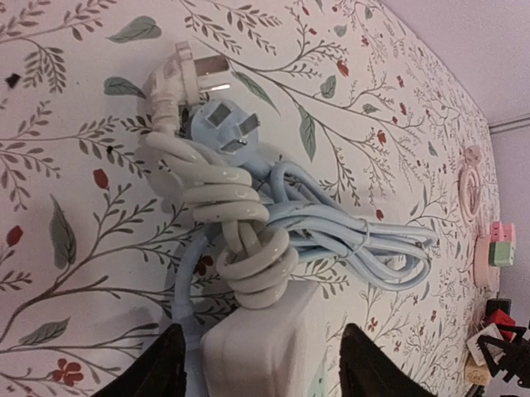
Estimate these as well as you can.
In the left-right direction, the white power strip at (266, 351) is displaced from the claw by 0.001 m to the right.
